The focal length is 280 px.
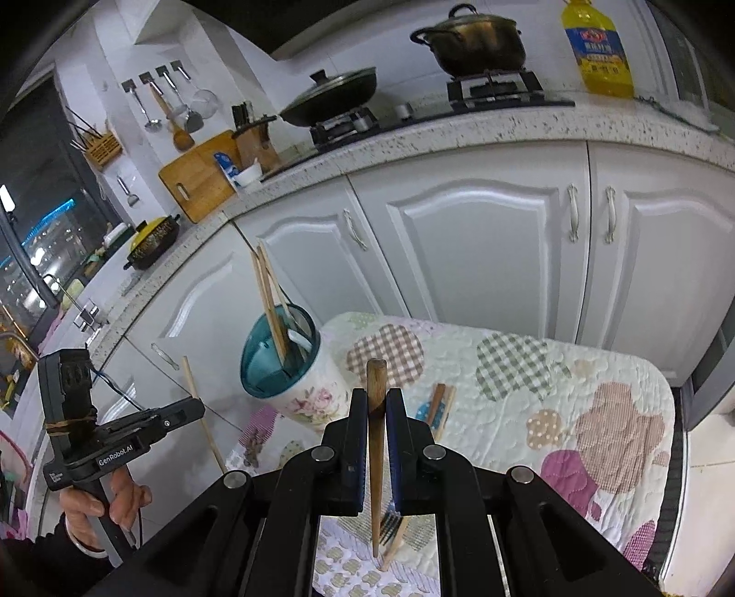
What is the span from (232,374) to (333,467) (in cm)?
85.3

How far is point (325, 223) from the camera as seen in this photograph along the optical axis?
2.065ft

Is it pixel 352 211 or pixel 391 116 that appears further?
pixel 391 116

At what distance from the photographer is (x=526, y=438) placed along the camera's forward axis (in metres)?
0.259

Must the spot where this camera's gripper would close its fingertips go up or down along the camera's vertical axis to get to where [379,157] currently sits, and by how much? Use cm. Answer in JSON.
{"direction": "up", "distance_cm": 32.4}

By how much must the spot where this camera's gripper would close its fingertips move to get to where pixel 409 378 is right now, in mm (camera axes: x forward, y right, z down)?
(252, 53, 35)

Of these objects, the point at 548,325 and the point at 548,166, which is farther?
the point at 548,325

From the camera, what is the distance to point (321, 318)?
3.302ft

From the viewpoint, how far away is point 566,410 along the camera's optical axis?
25.5 cm

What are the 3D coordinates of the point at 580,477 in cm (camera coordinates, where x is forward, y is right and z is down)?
(19.9, 21.5, 15.5)

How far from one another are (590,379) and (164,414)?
44.5 cm

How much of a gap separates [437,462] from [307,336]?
0.872 feet

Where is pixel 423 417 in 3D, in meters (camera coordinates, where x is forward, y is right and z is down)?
(0.332, 0.065, 0.113)

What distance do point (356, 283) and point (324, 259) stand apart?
109mm

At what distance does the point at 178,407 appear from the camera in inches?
7.75

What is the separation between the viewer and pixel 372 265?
678 mm

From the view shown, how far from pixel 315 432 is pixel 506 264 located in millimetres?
462

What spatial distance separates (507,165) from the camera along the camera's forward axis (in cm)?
35.7

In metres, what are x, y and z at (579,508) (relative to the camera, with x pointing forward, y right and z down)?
(0.177, 0.207, 0.181)

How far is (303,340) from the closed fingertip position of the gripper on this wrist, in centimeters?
19.5

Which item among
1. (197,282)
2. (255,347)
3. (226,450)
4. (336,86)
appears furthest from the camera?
(226,450)

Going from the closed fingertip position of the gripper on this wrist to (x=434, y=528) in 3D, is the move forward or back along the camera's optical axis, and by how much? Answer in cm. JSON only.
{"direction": "forward", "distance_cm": 10.4}

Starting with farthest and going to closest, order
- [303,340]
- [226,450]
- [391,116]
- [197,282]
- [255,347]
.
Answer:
[226,450] → [197,282] → [391,116] → [255,347] → [303,340]

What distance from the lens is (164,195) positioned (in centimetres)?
89.0

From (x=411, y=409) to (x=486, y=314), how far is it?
39.5cm

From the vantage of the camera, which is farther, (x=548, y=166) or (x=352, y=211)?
(x=352, y=211)

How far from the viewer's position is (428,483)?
0.235 feet
